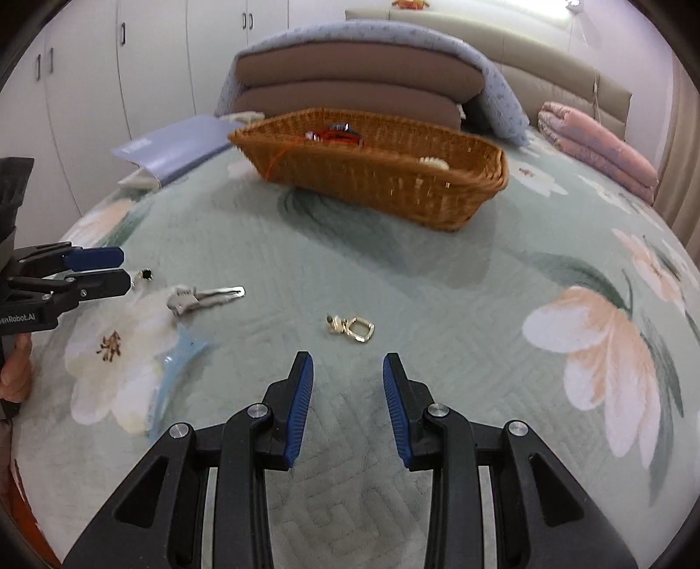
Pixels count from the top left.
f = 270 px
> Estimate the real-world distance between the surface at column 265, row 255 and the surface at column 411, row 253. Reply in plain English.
Measured in 3D, the distance from the surface at column 265, row 255 to the surface at column 411, row 253 is 11.0 centimetres.
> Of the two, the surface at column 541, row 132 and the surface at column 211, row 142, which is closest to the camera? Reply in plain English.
Of the surface at column 541, row 132 and the surface at column 211, row 142, the lower depth value goes to the surface at column 211, row 142.
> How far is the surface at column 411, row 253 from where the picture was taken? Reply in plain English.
The z-distance from the camera to the surface at column 411, row 253 is 20.0 centimetres.
